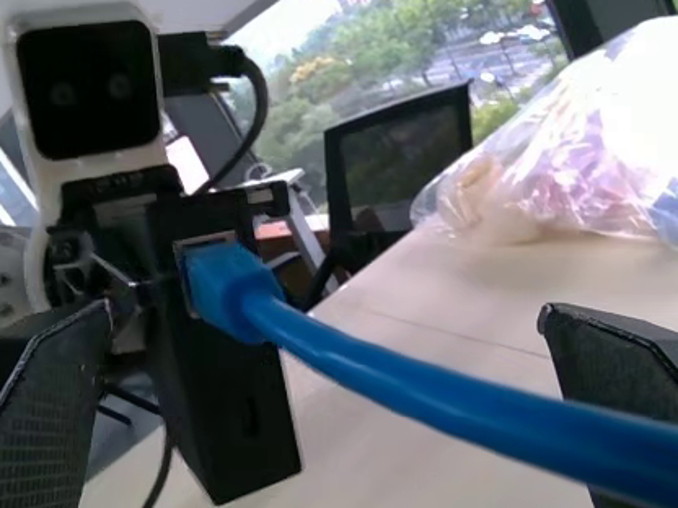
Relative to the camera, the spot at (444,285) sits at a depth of 56.2 cm.
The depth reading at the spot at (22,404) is 6.6 cm.
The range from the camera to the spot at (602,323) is 9.0 cm.
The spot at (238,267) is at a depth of 10.9 cm.
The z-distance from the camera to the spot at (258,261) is 11.3 cm.
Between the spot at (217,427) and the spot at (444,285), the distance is 44.2 cm.
